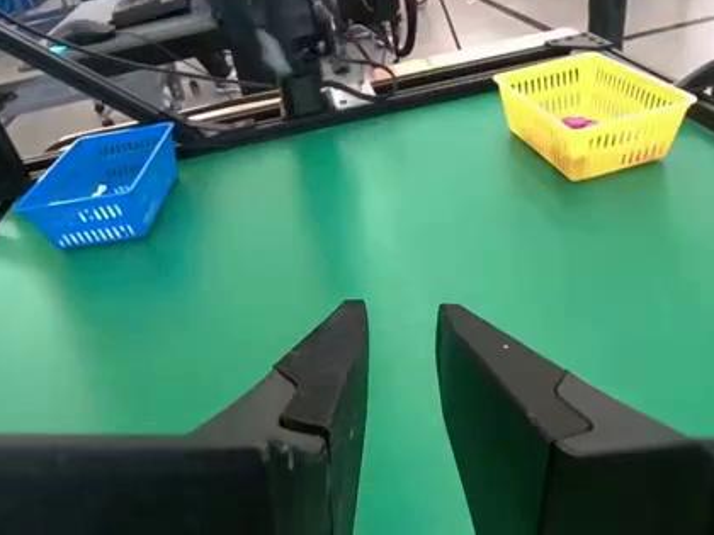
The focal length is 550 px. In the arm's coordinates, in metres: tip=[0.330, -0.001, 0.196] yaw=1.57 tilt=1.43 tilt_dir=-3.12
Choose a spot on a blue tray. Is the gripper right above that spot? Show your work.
Blue tray: at (92, 204)
Spot straight below the gripper: below the image
Offset right in the image ≈ -0.261 m
Offset up in the image ≈ 0.344 m
Image right, in the arm's axes = (cos(yaw), sin(yaw)) = (cos(1.57), sin(1.57)) = (0.001, 1.000)
Image up, in the arm's axes = (-sin(yaw), cos(yaw)) = (-1.000, 0.001)
Move = offset right × image right + offset up × image up = -0.261 × (0.001, 1.000) + 0.344 × (-1.000, 0.001) = (-0.344, -0.261) m
Goal = tip + move = (0.330, -0.001) + (-0.344, -0.261) = (-0.014, -0.262) m
Length of the move = √((-0.344)² + (-0.261)²) = 0.432 m
Lined up (within 0.02 m)? 0.432 ≥ 0.02, so no
